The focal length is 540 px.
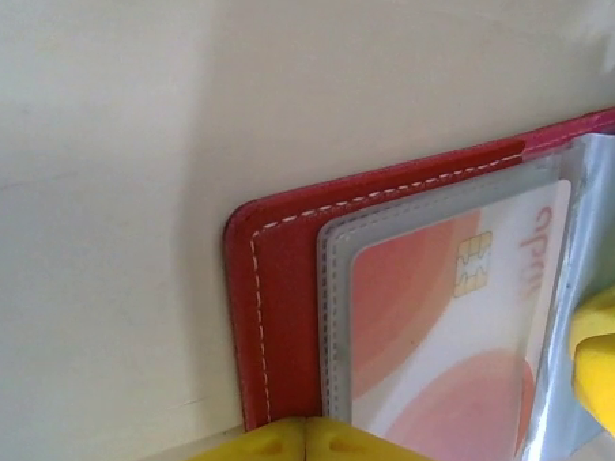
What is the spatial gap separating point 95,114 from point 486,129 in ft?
0.221

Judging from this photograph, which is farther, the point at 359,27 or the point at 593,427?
the point at 593,427

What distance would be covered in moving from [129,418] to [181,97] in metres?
0.044

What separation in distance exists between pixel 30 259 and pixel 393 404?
2.69 inches

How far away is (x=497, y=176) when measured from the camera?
96mm

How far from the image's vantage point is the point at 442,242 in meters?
0.091

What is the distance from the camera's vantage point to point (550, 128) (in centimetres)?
10.5

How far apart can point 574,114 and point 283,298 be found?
75 millimetres

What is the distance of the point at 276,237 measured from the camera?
7.4 cm

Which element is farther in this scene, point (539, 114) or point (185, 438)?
point (539, 114)

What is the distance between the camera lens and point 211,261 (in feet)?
0.238

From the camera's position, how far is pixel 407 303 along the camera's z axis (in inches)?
3.59

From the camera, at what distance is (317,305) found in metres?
0.082

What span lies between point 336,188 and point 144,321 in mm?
33

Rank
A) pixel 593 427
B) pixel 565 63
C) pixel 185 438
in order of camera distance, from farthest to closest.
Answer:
pixel 593 427 → pixel 565 63 → pixel 185 438

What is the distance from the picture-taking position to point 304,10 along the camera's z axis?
6.8cm

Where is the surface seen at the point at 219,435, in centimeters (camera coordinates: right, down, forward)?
(-1.4, 3.3, 8.4)

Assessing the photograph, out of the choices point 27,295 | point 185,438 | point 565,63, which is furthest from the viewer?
point 565,63

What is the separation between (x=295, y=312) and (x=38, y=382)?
3.6cm

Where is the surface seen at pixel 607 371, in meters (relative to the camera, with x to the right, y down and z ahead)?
(0.061, 0.029, 0.109)

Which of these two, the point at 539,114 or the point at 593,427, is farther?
the point at 593,427

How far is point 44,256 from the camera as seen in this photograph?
60 millimetres

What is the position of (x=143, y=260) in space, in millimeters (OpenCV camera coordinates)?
(-21, 4, 67)
